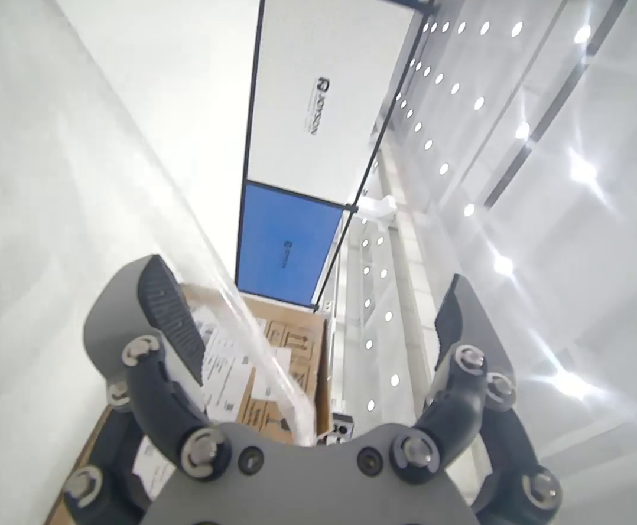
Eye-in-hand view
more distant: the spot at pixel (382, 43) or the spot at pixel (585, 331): The spot at pixel (585, 331).
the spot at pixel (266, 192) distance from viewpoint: 264 centimeters.
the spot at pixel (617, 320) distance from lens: 596 centimeters.
